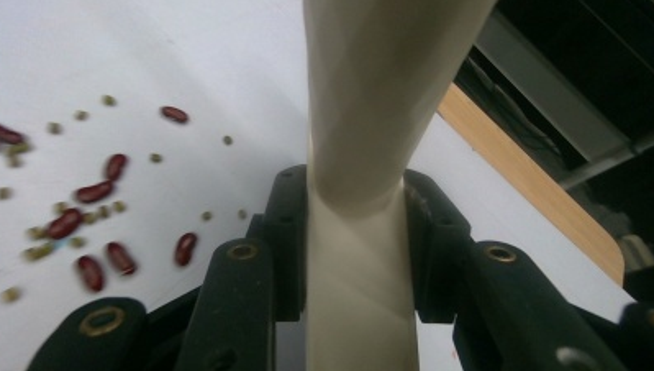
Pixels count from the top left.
Input: Camera-to-cream brush handle located at 369,155 range?
Output: 8.0 cm
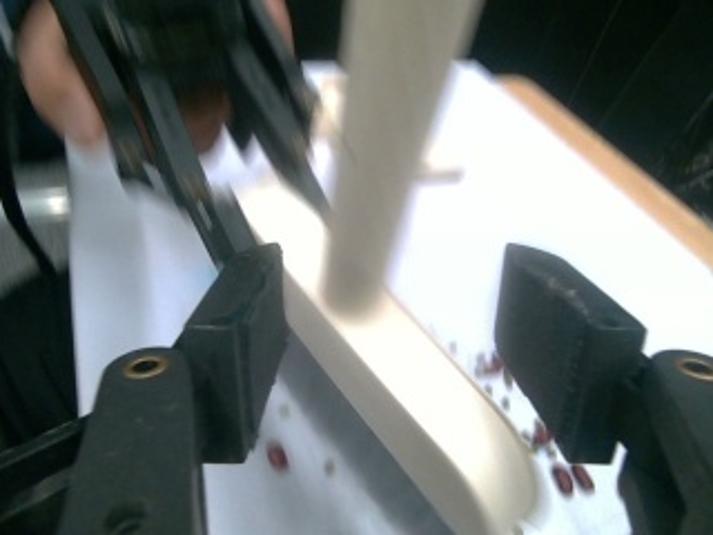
Input: Camera-to-spot at 170,166 range?
Output: 16.1 cm
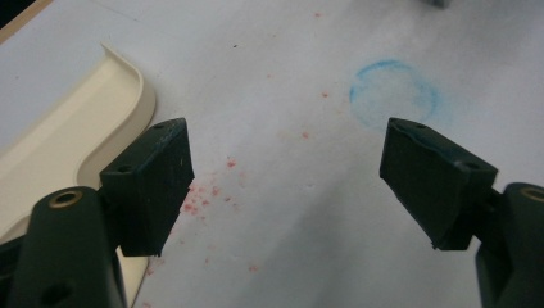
Input: Camera-to-spot at 454,64 range?
Output: 15.4 cm
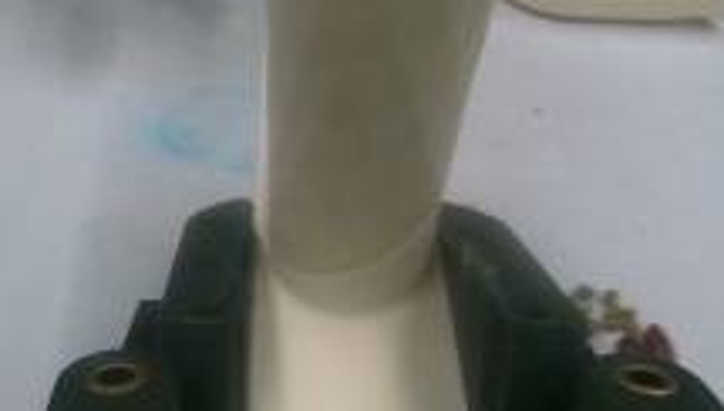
Input: Camera-to-spot at 129,365 range?
Output: 7.1 cm
